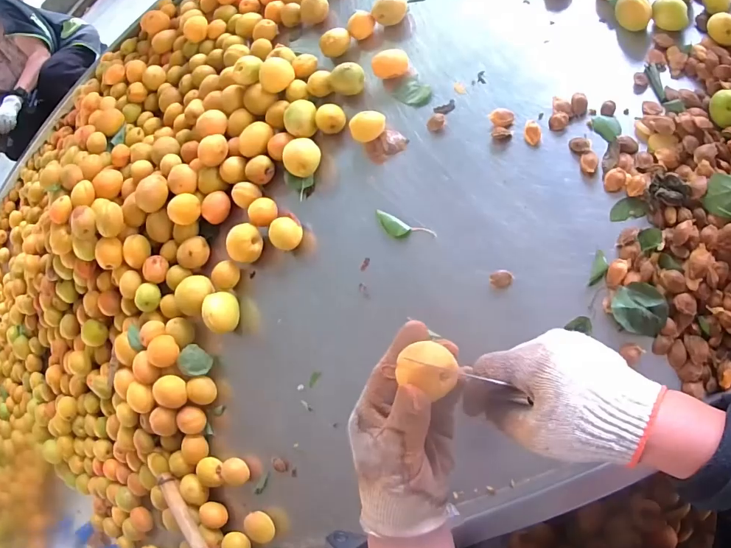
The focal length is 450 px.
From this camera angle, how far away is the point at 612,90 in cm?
41.1

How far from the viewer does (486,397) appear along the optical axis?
10.93 inches

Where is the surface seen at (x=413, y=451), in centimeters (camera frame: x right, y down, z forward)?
(2.7, 10.8, 26.1)

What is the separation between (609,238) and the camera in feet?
1.240

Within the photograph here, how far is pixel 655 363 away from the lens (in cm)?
33.7

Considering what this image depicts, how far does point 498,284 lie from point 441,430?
168mm

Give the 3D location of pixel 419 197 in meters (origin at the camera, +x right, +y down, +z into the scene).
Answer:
(0.056, -0.081, 0.472)

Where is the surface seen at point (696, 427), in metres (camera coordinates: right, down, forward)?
(0.184, 0.089, 0.196)

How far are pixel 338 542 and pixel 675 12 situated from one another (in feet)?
2.113

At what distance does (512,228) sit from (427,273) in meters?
0.096

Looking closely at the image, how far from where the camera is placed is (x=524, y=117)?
43.9 centimetres

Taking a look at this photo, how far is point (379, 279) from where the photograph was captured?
475mm

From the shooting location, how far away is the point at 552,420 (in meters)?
0.237

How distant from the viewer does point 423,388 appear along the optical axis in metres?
0.260

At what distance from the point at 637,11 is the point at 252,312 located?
57.2 cm

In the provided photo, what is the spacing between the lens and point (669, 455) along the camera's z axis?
0.667 feet

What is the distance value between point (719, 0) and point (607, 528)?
0.694 meters

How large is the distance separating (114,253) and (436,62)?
0.490 metres
